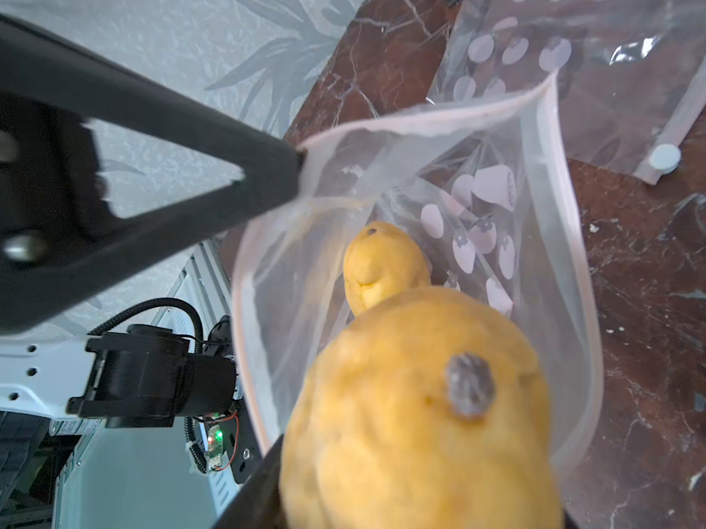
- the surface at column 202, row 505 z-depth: 41.6 centimetres
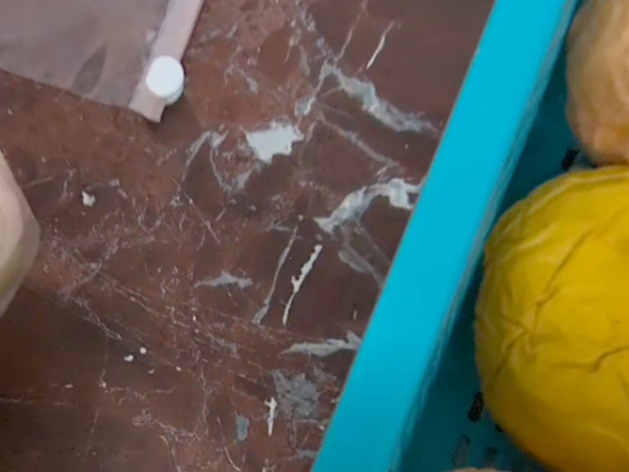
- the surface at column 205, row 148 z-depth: 26.3 centimetres
